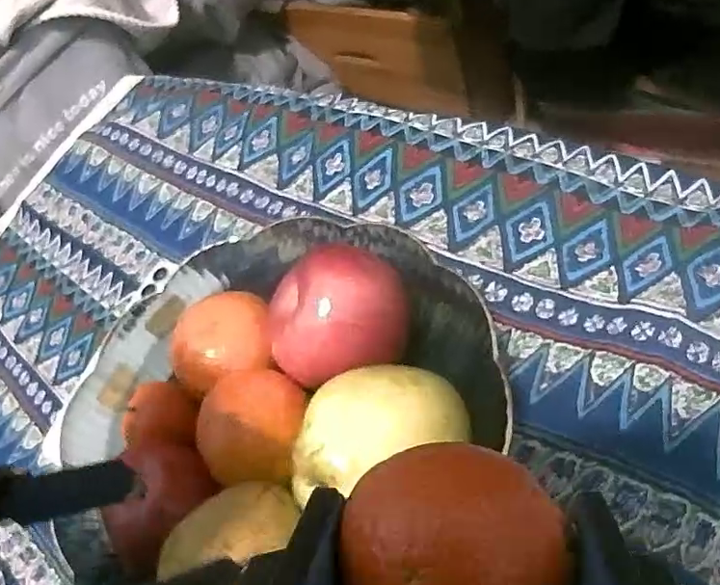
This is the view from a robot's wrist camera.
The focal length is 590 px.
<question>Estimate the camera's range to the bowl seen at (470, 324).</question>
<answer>25.3 cm</answer>
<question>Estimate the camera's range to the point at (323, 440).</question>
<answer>22.0 cm</answer>
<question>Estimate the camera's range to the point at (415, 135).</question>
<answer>37.5 cm</answer>
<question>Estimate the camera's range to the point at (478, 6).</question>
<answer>72.2 cm</answer>
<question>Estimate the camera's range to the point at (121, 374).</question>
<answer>36.2 cm</answer>
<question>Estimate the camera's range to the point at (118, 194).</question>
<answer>47.5 cm</answer>
